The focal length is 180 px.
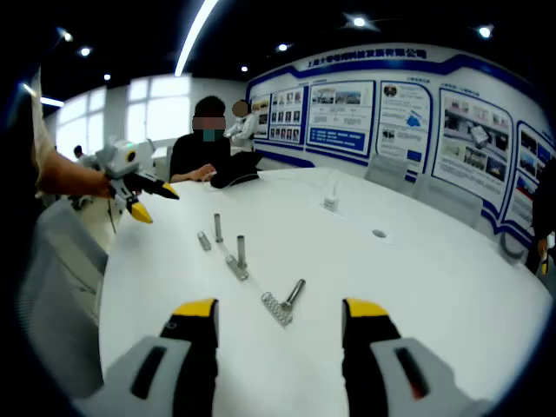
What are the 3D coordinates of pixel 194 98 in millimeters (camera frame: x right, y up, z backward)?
(-2110, 2845, -3421)

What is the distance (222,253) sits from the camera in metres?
0.316

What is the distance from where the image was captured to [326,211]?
523mm

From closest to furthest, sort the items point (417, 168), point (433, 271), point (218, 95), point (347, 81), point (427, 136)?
point (433, 271) → point (427, 136) → point (417, 168) → point (347, 81) → point (218, 95)

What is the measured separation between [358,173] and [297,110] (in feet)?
5.185

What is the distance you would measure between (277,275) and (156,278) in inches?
7.81

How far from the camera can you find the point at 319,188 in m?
0.743

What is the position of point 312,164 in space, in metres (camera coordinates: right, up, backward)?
(0.509, 0.828, -2.871)

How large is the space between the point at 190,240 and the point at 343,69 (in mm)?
2833

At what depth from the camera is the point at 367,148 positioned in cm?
199.4

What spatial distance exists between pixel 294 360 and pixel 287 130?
11.381ft

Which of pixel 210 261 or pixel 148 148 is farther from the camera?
pixel 148 148

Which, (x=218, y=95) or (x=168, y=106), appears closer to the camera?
(x=168, y=106)

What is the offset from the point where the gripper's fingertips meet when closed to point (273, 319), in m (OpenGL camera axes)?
(-0.014, -0.067, -0.077)

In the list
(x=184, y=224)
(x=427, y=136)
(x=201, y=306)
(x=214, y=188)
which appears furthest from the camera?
(x=427, y=136)

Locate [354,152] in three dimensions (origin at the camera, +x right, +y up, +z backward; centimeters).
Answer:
(97.0, 82.9, -216.9)

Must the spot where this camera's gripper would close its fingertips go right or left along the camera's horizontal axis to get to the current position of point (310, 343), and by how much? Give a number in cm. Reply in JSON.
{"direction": "right", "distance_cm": 3.0}

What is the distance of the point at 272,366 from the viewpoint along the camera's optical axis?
0.144 m

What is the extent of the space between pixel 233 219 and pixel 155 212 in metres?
0.244

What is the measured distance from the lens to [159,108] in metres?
3.014

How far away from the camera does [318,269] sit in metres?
0.295

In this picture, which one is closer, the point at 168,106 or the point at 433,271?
the point at 433,271

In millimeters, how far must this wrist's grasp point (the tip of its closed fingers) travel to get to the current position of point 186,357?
88

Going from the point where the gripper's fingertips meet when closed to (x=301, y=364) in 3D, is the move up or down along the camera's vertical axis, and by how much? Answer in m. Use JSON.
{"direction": "down", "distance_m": 0.097}

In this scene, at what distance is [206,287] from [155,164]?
276.2 cm

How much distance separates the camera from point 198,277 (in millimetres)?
253

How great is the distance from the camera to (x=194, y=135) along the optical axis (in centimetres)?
92.3
